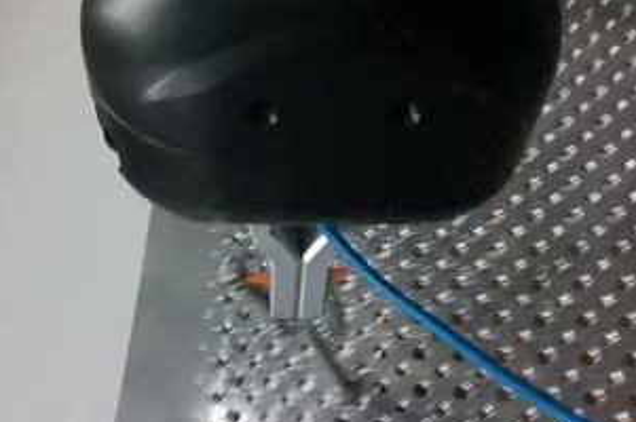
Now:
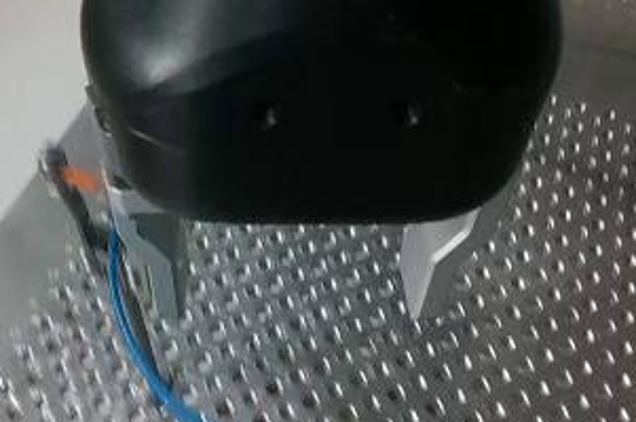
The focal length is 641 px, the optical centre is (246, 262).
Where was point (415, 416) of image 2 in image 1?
[610, 338]
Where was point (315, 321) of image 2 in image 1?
[474, 275]
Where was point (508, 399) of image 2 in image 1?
out of view
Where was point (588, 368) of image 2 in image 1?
out of view
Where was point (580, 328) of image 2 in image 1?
out of view
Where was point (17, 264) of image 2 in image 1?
[173, 313]
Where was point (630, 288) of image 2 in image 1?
out of view
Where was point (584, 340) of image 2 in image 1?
out of view
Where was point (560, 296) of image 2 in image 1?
out of view
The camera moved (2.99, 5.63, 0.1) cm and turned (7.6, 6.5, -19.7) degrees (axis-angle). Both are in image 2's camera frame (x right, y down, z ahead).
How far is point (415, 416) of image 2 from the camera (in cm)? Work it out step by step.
Match in image 1: (610, 338)
Lens distortion: small
Without the rotation = (610, 338) rotated by (-7.6, -6.5, 19.7) degrees = (472, 524)
Disparity in y = 524 − 416 = 108 px
Pixels from centre = 524 − 262 = 262 px
Depth = (focal length × move down − pixels from centre × move ahead) / disparity = (641 × 5.63 − 262 × 0.1) / 108 = (3608.83 − 26.2) / 108 = 3582.63 / 108 = 33.2 cm
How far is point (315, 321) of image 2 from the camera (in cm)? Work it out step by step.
Match in image 1: (474, 275)
Lens distortion: small
Without the rotation = (474, 275) rotated by (-7.6, -6.5, 19.7) degrees = (368, 421)
Disparity in y = 421 − 321 = 100 px
Pixels from centre = 421 − 262 = 159 px
Depth = (focal length × move down − pixels from centre × move ahead) / disparity = (641 × 5.63 − 159 × 0.1) / 100 = (3608.83 − 15.9) / 100 = 3592.93 / 100 = 35.9 cm
